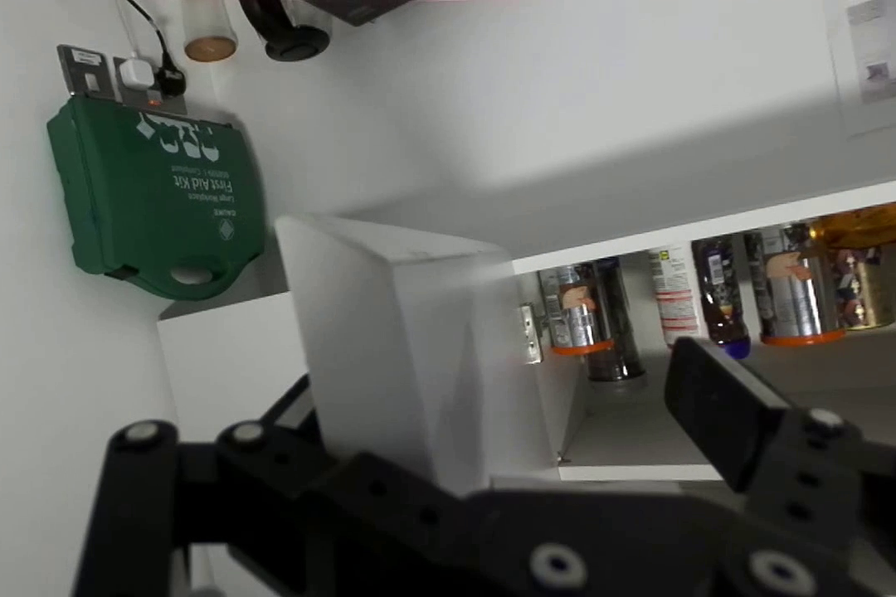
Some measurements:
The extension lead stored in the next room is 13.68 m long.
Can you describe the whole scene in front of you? I see a white cupboard with an open door, and several bottles and shiny canisters with orange rims inside. A green first-aid kit is by the wall near some plugged-in sockets, and the picture looks upside down. Parts of my black gripper are in the foreground.
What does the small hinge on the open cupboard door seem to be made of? Shiny metal
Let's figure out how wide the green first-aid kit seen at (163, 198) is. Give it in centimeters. About 36 centimeters, judging by the image.
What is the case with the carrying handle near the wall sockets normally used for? It is used to store supplies for treating minor injuries.
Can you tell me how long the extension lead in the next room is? The extension lead in the next room is 13.68 m long.
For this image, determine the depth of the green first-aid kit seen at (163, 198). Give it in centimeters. It's 90 centimeters away.
